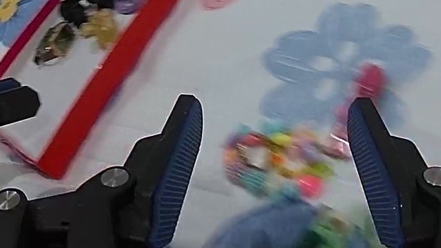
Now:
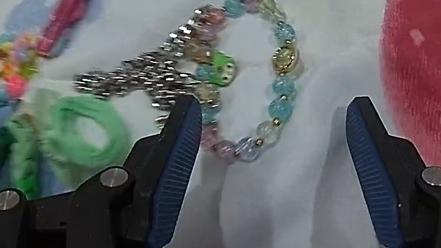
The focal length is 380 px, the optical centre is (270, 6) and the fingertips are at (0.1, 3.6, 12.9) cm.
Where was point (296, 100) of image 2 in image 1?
out of view
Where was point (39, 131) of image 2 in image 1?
[351, 236]
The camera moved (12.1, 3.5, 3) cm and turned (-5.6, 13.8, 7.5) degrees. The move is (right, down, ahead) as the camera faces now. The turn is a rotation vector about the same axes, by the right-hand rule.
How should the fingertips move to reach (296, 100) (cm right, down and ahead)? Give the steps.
In image 1: out of view, so can't triangulate
Depth ≈ 13.2 cm
Right of the camera = (x − centre x) × depth / focal length = (296 − 270) × 13.2 / 380 = 0.9 cm
Down from the camera = (y − centre y) × depth / focal length = (100 − 6) × 13.2 / 380 = 3.3 cm
Offset = (right, down, depth) − fingertips = (0.9, 3.3, 13.2) − (0.1, 3.6, 12.9) = (0.8, -0.3, 0.3) cm
Between the fingers? yes
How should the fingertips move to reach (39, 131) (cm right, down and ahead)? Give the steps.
In image 1: (351, 236)
Lens distortion: too large to triangulate
Depth ≈ 14.0 cm
Right of the camera ≈ -10.3 cm
Down from the camera ≈ 5.6 cm
Offset = (right, down, depth) − fingertips = (-10.3, 5.6, 14.0) − (0.1, 3.6, 12.9) = (-10.4, 2.0, 1.1) cm
Between the fingers? no
